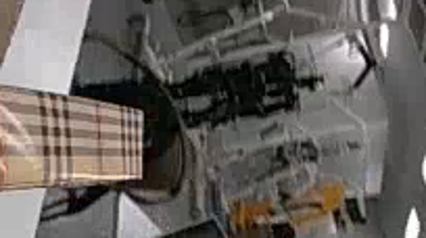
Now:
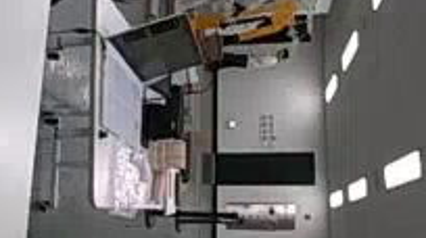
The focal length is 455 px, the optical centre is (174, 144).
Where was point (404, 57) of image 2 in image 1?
out of view
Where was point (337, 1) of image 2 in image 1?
[387, 181]
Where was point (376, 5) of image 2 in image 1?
out of view
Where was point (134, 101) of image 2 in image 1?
out of view
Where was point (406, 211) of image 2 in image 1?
out of view
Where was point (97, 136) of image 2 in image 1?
out of view
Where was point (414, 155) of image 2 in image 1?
out of view
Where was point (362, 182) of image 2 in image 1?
out of view
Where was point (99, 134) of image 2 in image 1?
out of view
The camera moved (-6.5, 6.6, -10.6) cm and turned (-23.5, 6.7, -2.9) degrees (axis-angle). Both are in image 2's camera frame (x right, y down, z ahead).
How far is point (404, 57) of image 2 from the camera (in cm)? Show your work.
Match in image 1: out of view, so can't triangulate
Estimated depth: about 503.1 cm
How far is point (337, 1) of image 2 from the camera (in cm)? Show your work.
Match in image 1: (387, 181)
Lens distortion: small
Without the rotation = (387, 181) rotated by (23.5, -6.7, 2.9) degrees = (336, 1)
Disparity in x = 336 - 337 = -1 px, too small to triangulate
Estimated depth: about 857.3 cm
